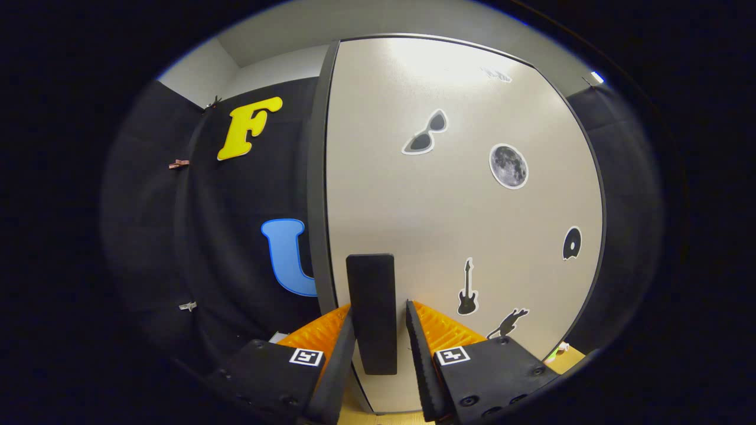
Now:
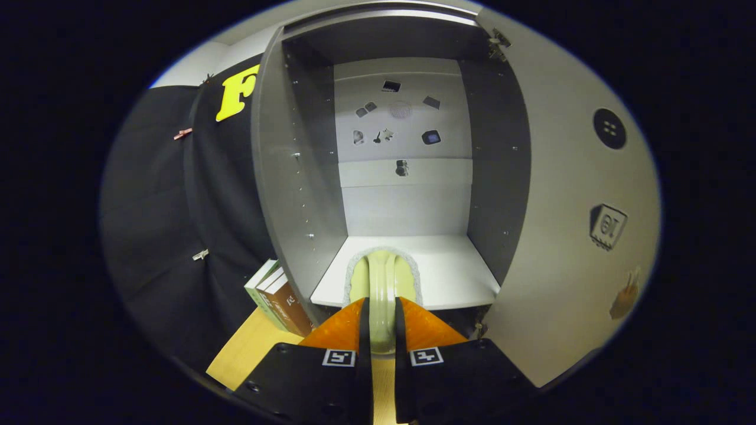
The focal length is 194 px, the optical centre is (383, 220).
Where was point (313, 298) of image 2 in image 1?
hidden
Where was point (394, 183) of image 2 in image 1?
hidden
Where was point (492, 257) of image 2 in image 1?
hidden
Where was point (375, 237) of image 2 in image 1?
hidden
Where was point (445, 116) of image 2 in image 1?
hidden
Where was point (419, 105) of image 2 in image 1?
hidden
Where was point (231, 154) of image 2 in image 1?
[233, 199]
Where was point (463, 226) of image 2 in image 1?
hidden
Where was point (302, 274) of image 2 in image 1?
hidden
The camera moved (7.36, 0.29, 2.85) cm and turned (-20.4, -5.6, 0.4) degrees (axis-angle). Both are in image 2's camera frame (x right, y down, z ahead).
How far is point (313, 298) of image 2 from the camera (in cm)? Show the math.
Same point in image 1: hidden, so can't triangulate
Depth by eye ≈ 30.0 cm
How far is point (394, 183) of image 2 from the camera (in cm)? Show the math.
Same point in image 1: hidden, so can't triangulate
Depth by eye ≈ 50.0 cm
